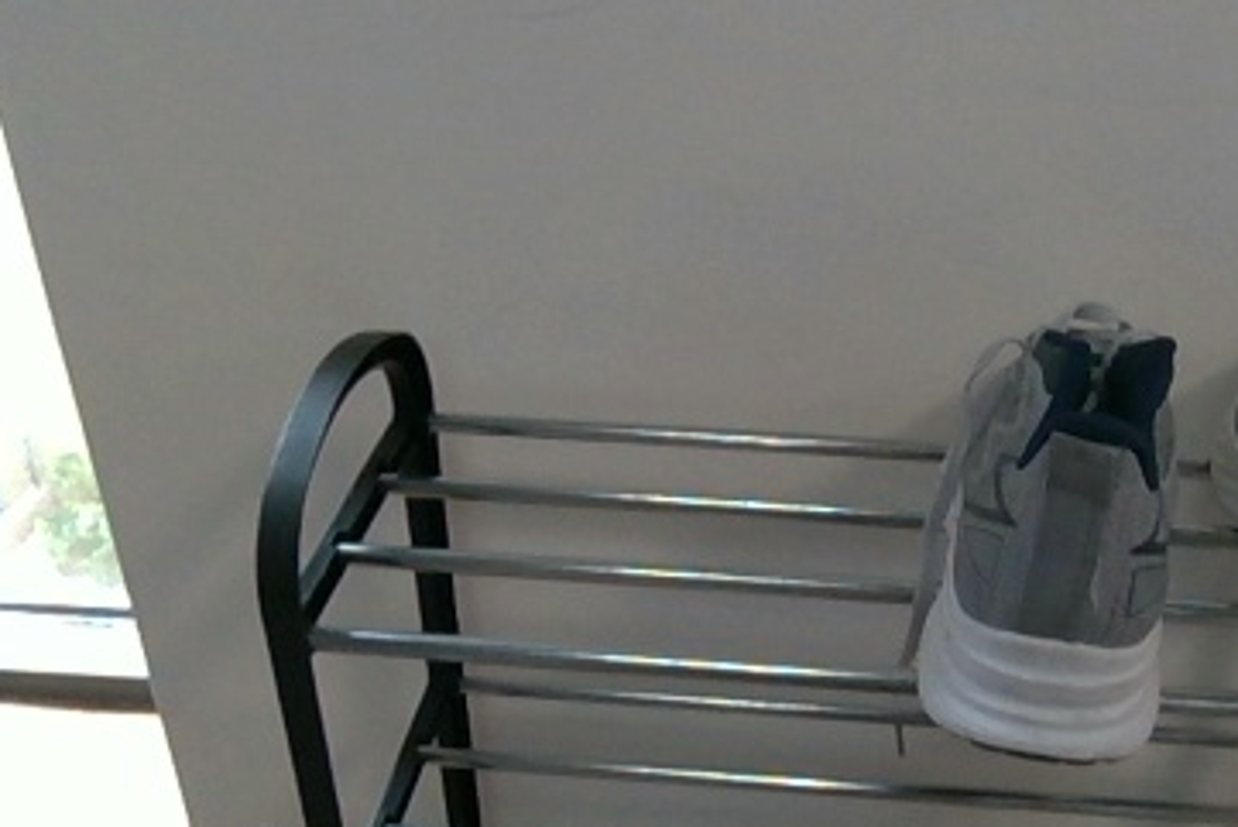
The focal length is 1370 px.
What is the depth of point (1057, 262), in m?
0.60
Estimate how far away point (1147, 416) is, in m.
0.45
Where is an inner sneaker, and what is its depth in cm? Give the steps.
Location: (1054, 561)
Edges: (1026, 757), (1061, 330)
Apparent span = √((1061 − 1026)² + (757 − 330)²) = 428 px
Physical span ≈ 14.6 cm
Distance from the camera = focal length × physical span / apparent span = 1370 × 14.6 / 428 = 46.7 cm
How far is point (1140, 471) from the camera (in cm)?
43.7
